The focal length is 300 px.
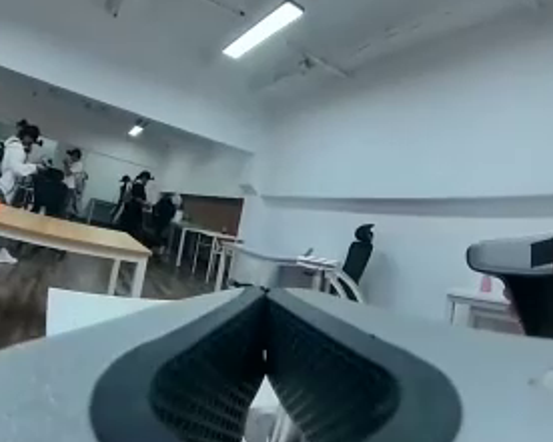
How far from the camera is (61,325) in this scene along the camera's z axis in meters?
0.54

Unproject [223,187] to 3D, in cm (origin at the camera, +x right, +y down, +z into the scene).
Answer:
(-97.3, -60.8, 548.0)

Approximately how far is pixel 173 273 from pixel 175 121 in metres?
2.34

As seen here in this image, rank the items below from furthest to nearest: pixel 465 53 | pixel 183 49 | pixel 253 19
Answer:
pixel 183 49 → pixel 253 19 → pixel 465 53

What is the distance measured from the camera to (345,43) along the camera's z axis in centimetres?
306.8

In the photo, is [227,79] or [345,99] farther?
[227,79]

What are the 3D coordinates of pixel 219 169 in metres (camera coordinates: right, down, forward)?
(-1.098, -0.980, 5.678)

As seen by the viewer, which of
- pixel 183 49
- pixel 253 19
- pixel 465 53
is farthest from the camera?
pixel 183 49

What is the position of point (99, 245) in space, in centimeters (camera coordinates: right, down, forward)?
(-96.4, 16.9, 154.1)

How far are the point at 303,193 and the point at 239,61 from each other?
2136 millimetres

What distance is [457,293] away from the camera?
1948 millimetres

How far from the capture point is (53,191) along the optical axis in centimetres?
320.9

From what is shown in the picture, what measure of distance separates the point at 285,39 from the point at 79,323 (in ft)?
11.50

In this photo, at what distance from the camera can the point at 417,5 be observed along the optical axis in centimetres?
224.4

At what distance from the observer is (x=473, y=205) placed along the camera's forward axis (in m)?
2.33

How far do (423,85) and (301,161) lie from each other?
184.2cm

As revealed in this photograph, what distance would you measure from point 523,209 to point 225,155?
185.93 inches

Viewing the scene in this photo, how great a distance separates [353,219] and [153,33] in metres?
3.58

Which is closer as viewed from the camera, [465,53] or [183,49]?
[465,53]

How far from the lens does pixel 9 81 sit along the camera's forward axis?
12.024ft

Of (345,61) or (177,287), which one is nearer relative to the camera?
(345,61)

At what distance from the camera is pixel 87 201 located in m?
4.85

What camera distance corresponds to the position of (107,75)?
10.308 ft
